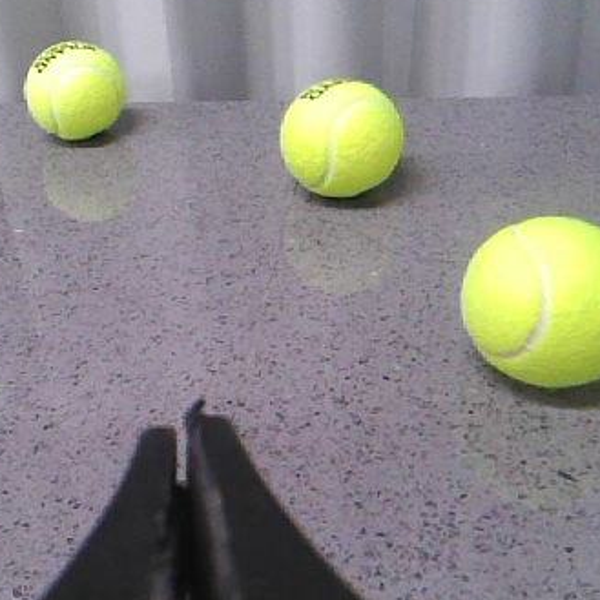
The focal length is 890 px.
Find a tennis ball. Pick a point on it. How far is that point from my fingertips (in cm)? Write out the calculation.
Where the fingertips would meet: at (189, 488), depth ≈ 11.7 cm
Tennis ball: at (555, 301), depth ≈ 31.9 cm
Forward = object depth − fingertip depth = 31.9 − 11.7 = 20.2 cm
Right of the fingertips ≈ 13.1 cm
Down from the fingertips ≈ -1.2 cm
Total distance = √(forward² + right² + down²) = √(20.2² + 13.1² + (-1.2)²) = 24.1 cm
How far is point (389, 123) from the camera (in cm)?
47.6
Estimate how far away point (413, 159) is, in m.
0.538
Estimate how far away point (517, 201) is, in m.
0.479
